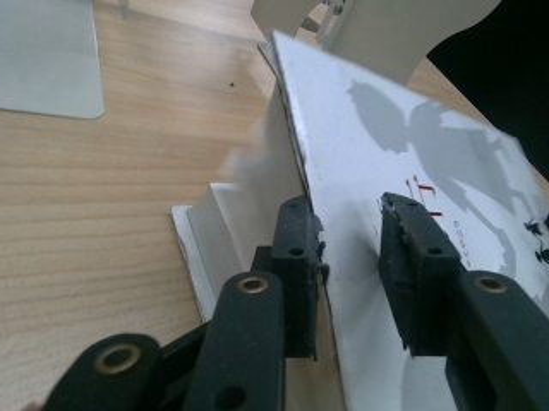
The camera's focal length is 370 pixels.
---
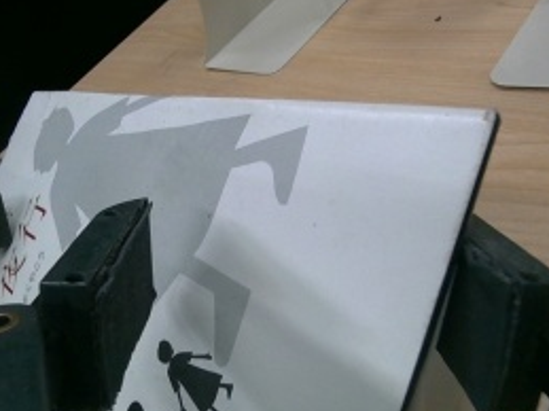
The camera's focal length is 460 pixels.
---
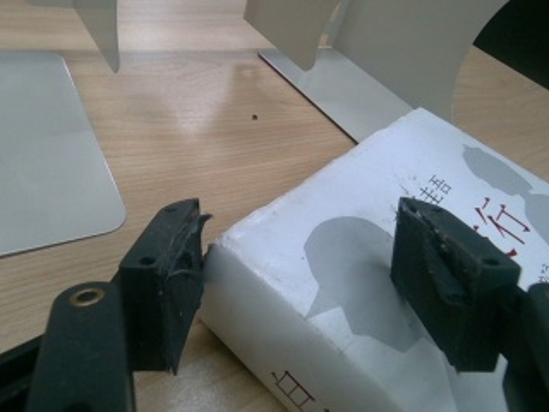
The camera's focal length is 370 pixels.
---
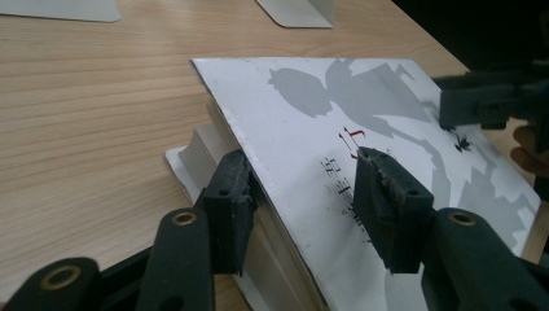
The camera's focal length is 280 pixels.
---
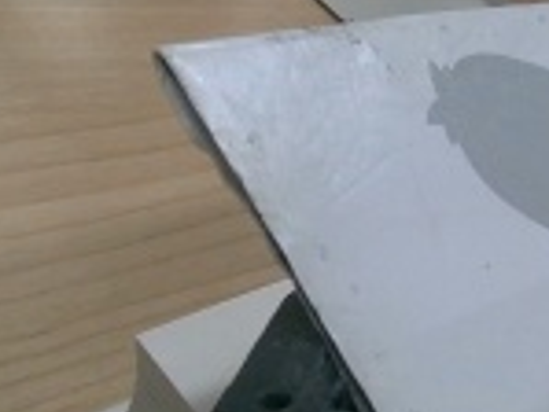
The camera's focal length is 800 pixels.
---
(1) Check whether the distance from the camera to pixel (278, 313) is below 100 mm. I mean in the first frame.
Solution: yes
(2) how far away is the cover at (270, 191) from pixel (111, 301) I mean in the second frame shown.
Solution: That's roughly 35 mm.
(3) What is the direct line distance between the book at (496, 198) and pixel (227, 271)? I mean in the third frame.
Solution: 115 mm
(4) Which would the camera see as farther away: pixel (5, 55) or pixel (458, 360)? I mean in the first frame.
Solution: Pixel (5, 55) is further away.
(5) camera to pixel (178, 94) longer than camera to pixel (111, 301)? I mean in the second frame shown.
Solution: yes
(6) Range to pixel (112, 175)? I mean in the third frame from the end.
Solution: 155 mm or so.
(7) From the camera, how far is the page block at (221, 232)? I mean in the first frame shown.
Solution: It's about 168 mm away.
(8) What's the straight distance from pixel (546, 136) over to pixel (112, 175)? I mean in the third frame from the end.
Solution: I'd say 357 mm.
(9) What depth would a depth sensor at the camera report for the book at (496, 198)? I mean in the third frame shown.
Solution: It's about 147 mm away.
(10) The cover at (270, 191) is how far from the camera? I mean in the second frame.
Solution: Estimated at 88 mm.
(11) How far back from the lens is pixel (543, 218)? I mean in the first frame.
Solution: 214 mm, roughly.
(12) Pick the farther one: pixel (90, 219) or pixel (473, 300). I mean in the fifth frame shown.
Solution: Pixel (90, 219) is farther.
